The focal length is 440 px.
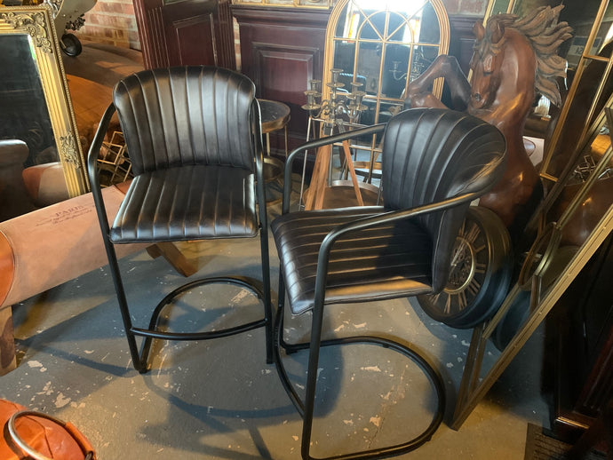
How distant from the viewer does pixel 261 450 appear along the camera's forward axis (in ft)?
4.25

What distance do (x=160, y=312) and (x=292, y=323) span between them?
1.74 feet

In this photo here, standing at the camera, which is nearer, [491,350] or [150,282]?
[491,350]

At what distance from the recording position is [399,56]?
6.73 ft

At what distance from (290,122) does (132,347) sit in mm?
1785

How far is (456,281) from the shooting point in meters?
1.64

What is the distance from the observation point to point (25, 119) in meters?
1.69

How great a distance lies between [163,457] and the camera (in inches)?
49.9

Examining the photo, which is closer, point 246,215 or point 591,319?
point 246,215

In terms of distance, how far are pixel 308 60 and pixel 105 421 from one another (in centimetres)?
204

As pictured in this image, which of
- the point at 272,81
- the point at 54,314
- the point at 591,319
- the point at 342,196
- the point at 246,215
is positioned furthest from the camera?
the point at 272,81

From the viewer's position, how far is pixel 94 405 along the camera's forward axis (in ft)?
4.62

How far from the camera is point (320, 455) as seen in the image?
4.21ft

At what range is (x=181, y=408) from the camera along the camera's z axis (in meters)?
1.40

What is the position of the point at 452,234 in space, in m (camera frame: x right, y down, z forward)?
(0.33, 0.01, 1.01)

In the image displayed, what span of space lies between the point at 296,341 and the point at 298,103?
158 centimetres

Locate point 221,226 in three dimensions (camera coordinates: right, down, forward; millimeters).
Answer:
(-238, -11, 1240)

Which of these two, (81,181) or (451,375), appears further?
(81,181)

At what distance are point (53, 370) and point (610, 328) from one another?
5.74 ft

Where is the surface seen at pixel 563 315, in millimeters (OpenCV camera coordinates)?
(974, 325, 1675)

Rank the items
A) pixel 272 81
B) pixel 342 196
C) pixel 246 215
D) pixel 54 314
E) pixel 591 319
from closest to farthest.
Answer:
pixel 246 215 → pixel 591 319 → pixel 54 314 → pixel 342 196 → pixel 272 81

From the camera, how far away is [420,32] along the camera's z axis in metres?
1.98

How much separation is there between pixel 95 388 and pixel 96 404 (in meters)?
0.07
